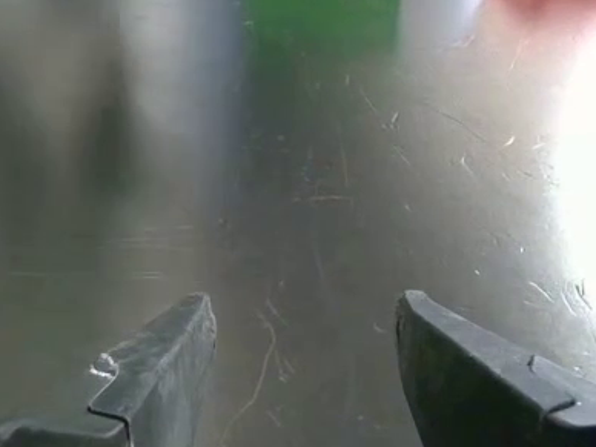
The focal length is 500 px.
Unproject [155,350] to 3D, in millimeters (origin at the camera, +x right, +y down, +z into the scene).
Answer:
(-21, 19, 73)

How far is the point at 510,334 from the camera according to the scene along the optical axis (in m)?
0.232

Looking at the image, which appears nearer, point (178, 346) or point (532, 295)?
point (178, 346)

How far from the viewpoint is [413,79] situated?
349 mm

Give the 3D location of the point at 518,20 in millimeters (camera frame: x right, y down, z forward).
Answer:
(179, -165, 421)

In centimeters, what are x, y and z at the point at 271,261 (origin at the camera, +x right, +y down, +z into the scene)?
(-1.3, 1.8, 23.8)

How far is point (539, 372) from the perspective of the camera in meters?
0.071

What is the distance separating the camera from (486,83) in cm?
35.6

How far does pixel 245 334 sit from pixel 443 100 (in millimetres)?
215

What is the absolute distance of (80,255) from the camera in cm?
22.5

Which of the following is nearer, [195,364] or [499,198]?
[195,364]

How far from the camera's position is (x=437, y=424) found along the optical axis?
0.086 m

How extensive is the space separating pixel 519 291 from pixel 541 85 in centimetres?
18.6

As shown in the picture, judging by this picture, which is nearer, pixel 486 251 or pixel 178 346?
pixel 178 346

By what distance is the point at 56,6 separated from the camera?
349 millimetres

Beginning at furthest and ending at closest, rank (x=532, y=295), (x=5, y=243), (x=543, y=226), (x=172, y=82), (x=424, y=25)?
(x=424, y=25)
(x=172, y=82)
(x=543, y=226)
(x=532, y=295)
(x=5, y=243)

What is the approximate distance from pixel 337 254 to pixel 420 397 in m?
0.155

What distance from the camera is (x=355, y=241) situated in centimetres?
25.3

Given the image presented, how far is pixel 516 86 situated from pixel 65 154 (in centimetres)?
30.0

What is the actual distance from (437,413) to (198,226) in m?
0.178

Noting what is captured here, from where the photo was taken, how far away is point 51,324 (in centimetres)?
20.2

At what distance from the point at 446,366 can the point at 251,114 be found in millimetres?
244

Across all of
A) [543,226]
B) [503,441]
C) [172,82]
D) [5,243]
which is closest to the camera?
[503,441]
